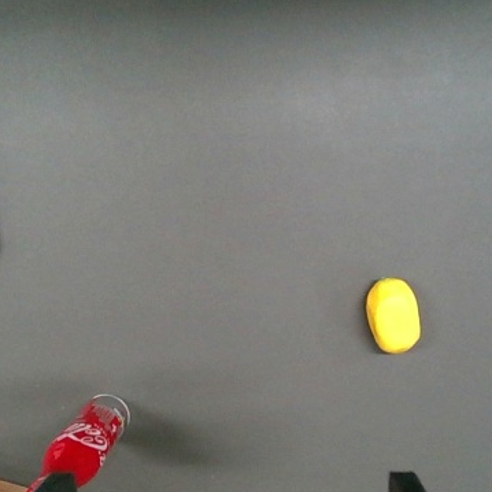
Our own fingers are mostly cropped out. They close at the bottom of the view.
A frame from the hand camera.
<question>Do I correct left or right to get aligned with the coke bottle at (81, 447)?</question>
<answer>left</answer>
<question>how far in front of the tool tip is the coke bottle at (81, 447), along the approach</question>
<answer>33.1 cm</answer>
